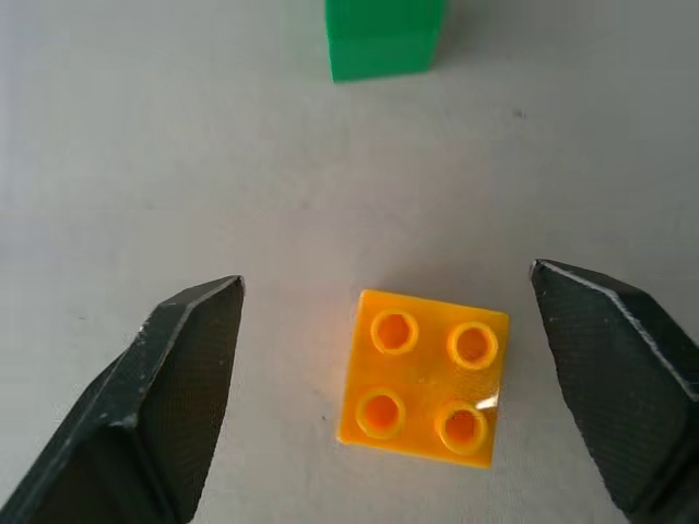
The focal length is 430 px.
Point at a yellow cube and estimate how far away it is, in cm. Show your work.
Pixel: (425, 377)
Endpoints: (411, 456), (439, 301)
Apparent size = sqrt((439 - 411)^2 + (456 - 301)^2) = 158 px
Physical size: about 3.5 cm
Distance from the camera = focal length * physical size / apparent size = 430 * 3.5 / 158 = 9.5 cm
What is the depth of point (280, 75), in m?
0.140
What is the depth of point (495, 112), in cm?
13.1
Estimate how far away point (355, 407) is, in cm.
9.7
